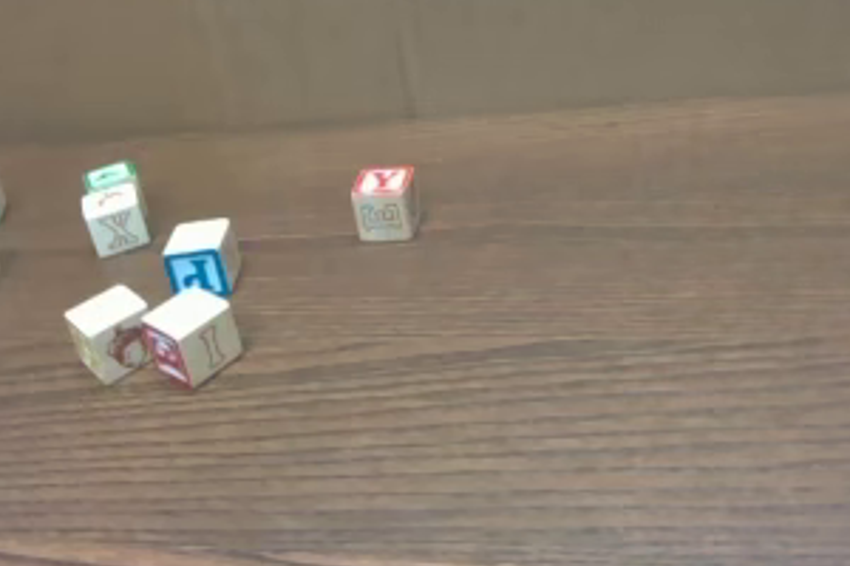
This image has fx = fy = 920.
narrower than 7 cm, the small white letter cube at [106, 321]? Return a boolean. True
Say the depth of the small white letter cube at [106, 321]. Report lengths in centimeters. Maybe 42.5 cm.
